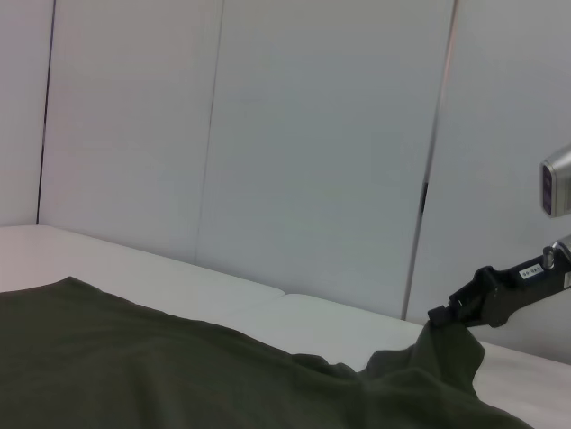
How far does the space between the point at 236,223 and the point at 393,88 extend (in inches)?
13.67

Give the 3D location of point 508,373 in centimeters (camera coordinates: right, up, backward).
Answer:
(26.3, -18.8, -65.7)

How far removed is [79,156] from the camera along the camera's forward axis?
3.632ft

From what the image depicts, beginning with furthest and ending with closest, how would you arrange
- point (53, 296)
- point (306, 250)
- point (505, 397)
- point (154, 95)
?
point (154, 95)
point (306, 250)
point (53, 296)
point (505, 397)

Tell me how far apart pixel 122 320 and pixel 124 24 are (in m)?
0.64

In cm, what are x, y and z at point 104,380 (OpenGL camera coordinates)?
(-15.8, -14.5, -48.0)

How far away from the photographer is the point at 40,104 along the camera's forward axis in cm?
112.0

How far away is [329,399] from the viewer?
49.4 centimetres

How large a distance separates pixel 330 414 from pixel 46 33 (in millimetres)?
983

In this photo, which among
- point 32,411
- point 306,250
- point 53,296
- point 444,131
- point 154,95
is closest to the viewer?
point 32,411

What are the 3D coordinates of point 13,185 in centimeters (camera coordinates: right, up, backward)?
(-53.9, 5.8, -109.0)

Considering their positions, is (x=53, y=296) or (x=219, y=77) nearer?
(x=53, y=296)

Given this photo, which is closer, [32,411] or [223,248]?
[32,411]

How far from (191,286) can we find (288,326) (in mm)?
198

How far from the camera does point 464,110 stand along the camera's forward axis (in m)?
0.78

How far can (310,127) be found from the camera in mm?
890

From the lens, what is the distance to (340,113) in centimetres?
86.5

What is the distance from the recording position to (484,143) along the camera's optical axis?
2.532 feet

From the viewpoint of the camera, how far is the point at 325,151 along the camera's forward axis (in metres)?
0.88

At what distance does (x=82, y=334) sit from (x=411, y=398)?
0.34 m

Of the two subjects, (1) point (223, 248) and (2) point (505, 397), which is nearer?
(2) point (505, 397)

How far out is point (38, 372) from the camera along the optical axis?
481 millimetres

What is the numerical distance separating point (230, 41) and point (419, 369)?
2.158 feet
